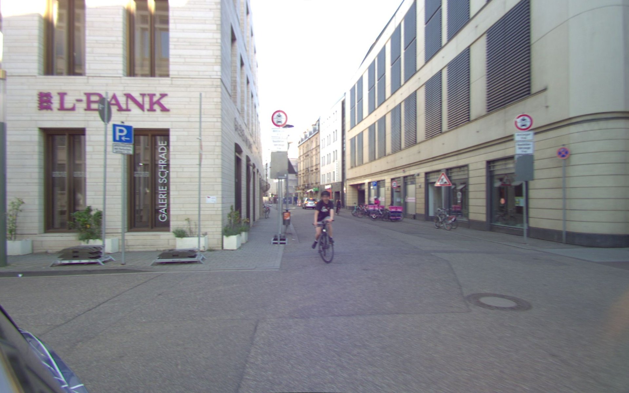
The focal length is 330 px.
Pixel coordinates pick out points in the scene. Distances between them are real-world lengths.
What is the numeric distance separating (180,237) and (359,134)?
3529 centimetres

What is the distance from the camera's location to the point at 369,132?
38039 millimetres

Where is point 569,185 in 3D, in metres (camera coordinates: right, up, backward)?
(9.06, 0.33, -11.40)

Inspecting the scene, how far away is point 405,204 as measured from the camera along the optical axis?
27.8m

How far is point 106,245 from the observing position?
8976 mm

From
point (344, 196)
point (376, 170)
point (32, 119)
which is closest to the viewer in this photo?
point (32, 119)

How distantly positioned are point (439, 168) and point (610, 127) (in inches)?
433

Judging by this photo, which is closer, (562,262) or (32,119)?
(562,262)

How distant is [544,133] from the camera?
12.5 metres

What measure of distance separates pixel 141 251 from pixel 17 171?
4.18 m

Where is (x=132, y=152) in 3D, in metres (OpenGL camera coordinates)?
(-4.07, 0.97, -7.51)

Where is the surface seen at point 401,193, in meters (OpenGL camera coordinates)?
(8.57, 0.15, -30.38)

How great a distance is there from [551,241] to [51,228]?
16872 mm

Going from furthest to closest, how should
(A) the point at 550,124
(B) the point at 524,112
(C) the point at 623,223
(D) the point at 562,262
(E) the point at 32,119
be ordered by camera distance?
(B) the point at 524,112 > (A) the point at 550,124 > (C) the point at 623,223 > (E) the point at 32,119 > (D) the point at 562,262

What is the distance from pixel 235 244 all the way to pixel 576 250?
10330mm

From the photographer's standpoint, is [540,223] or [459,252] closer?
[459,252]

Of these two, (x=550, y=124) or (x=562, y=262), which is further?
(x=550, y=124)

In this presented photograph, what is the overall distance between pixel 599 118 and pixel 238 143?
1252cm

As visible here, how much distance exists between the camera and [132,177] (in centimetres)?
994

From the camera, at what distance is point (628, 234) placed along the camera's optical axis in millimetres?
10316

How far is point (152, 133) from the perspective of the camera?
982 cm

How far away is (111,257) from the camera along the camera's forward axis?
8941 millimetres

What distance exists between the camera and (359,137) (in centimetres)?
4161
